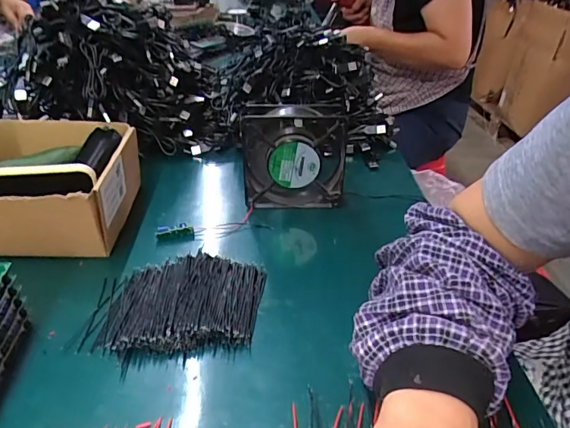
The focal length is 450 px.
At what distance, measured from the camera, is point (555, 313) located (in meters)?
0.650

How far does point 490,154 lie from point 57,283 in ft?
7.490

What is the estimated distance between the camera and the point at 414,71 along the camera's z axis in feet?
3.752

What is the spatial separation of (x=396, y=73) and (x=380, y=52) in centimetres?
9.3

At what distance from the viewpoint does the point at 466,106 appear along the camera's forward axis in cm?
120.2

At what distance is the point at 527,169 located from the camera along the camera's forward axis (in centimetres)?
31.5

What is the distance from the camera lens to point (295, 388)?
0.346 meters

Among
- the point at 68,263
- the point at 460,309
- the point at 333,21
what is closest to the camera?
the point at 460,309

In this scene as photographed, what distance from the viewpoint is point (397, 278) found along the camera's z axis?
33.6 centimetres

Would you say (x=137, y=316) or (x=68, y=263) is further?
(x=68, y=263)

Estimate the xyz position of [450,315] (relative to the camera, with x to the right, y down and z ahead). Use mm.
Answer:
(110, 67, 301)

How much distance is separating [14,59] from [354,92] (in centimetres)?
47.6

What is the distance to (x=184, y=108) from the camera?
2.196 ft

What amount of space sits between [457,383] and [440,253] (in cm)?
10.8

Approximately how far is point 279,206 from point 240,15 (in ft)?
3.932

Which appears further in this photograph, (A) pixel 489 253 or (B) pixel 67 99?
(B) pixel 67 99

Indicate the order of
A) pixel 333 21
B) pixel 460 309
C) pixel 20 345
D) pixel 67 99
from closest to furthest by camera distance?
pixel 460 309 → pixel 20 345 → pixel 67 99 → pixel 333 21

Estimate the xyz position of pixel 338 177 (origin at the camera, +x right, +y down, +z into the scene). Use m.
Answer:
(0.064, -0.044, 0.544)

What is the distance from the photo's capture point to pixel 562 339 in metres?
0.434

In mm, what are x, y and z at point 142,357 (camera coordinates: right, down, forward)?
(-116, 117, 369)

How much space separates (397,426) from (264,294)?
8.07 inches

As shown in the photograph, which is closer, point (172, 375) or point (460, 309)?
point (460, 309)

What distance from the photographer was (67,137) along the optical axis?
1.832ft
